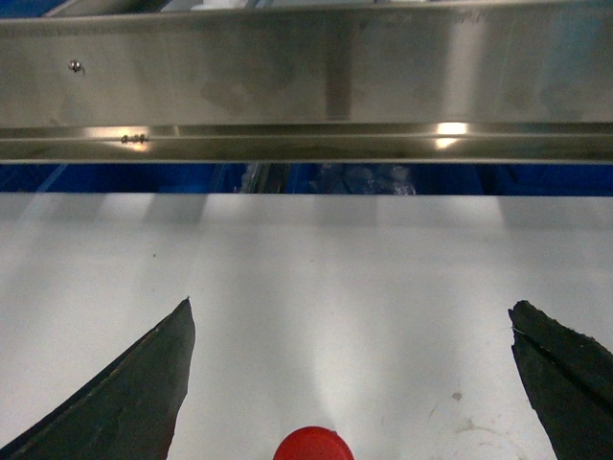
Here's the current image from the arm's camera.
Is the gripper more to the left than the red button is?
no

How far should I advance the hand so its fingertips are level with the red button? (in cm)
Looks like 2.8 centimeters.

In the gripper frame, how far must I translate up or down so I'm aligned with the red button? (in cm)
Jog 9.8 centimeters down.

